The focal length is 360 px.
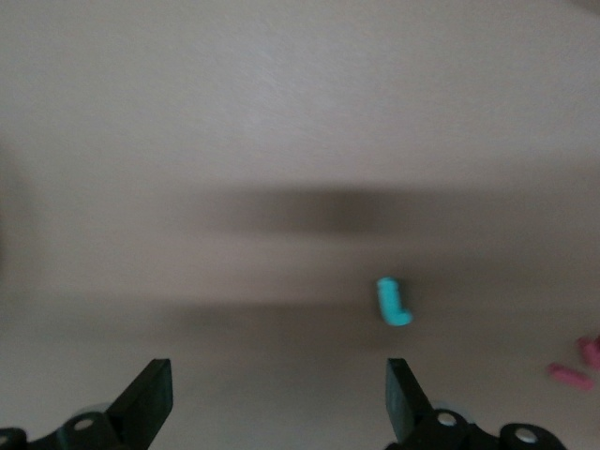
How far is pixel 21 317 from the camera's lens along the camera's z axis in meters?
0.25

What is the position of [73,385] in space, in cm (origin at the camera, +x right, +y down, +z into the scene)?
(-16.8, 11.5, 26.4)

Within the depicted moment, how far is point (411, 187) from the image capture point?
0.744 feet

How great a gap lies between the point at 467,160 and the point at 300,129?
104 mm

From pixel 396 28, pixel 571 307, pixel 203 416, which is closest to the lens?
pixel 396 28

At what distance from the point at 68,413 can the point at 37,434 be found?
0.03 meters

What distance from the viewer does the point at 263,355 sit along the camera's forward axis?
25.5 cm

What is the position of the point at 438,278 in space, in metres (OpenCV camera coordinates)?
(0.089, 0.033, 0.239)

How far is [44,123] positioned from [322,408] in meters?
0.27

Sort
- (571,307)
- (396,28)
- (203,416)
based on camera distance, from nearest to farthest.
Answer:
1. (396,28)
2. (571,307)
3. (203,416)

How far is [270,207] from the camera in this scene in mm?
232

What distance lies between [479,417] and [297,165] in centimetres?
22.3

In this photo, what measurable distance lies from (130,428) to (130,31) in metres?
0.21

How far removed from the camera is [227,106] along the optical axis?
219 millimetres

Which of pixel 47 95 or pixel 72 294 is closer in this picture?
pixel 47 95

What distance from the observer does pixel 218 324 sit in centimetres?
25.1

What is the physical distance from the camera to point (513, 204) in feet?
0.75

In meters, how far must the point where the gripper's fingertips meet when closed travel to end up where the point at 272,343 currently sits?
0.09

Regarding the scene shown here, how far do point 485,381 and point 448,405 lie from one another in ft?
0.10

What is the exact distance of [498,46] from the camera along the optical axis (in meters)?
0.21

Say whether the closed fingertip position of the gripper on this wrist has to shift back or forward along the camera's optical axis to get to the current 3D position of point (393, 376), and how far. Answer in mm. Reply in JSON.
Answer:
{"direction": "back", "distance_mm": 28}

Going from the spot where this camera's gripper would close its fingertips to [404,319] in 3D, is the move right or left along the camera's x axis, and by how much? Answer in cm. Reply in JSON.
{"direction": "right", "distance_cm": 7.6}

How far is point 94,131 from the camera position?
22.5 centimetres

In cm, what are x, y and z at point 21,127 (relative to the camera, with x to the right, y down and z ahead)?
(-17.6, -6.3, 22.5)

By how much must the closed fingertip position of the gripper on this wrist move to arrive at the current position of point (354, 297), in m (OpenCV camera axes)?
(0.045, -0.016, 0.080)

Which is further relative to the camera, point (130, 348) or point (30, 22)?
point (130, 348)
